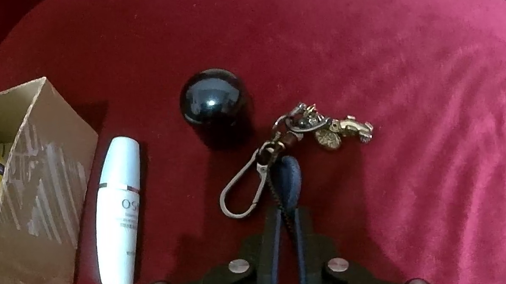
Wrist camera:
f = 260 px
Input: Is the width of the dark round-topped bottle at (215, 98) above 10 millimetres?
A. No B. Yes
Output: B
Input: Measure the straight-line distance from the dark round-topped bottle at (215, 98) to the white bottle at (118, 201).
A. 139 millimetres B. 78 millimetres
Output: B
Input: How far is the white bottle at (118, 201) from where the picture was taken?
A. 59 millimetres B. 118 millimetres C. 83 millimetres
Output: B
